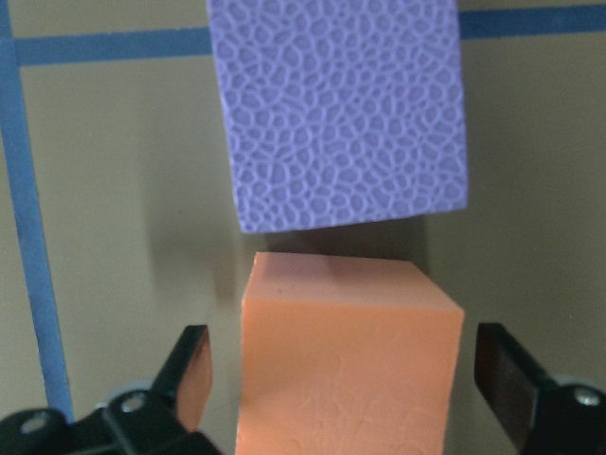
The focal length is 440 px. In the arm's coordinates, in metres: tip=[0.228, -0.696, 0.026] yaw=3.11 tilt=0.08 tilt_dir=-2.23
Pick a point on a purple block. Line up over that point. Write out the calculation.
Purple block: at (342, 90)
Going straight down, the gripper lands at: (342, 333)
Error right in the image ≈ -0.003 m
Error up in the image ≈ 0.078 m
Image right, in the arm's axes = (cos(yaw), sin(yaw)) = (cos(3.11), sin(3.11)) = (-1.000, 0.032)
Image up, in the arm's axes = (-sin(yaw), cos(yaw)) = (-0.032, -1.000)
Move = error right × image right + error up × image up = -0.003 × (-1.000, 0.032) + 0.078 × (-0.032, -1.000) = (0.001, -0.078) m
New position = tip + move = (0.228, -0.696) + (0.001, -0.078) = (0.229, -0.774) m
Distance to move = √(0.001² + (-0.078)²) = 0.078 m
Lined up before the move (within 0.02 m)? 0.078 ≥ 0.02, so no
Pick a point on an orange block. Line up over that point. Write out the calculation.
Orange block: at (350, 338)
Going straight down, the gripper lands at: (342, 333)
Error right in the image ≈ -0.001 m
Error up in the image ≈ 0.014 m
Image right, in the arm's axes = (cos(yaw), sin(yaw)) = (cos(3.11), sin(3.11)) = (-1.000, 0.032)
Image up, in the arm's axes = (-sin(yaw), cos(yaw)) = (-0.032, -1.000)
Move = error right × image right + error up × image up = -0.001 × (-1.000, 0.032) + 0.014 × (-0.032, -1.000) = (0.001, -0.014) m
New position = tip + move = (0.228, -0.696) + (0.001, -0.014) = (0.229, -0.710) m
Distance to move = √(0.001² + (-0.014)²) = 0.014 m
Lined up before the move (within 0.02 m)? 0.014 < 0.02, so yes
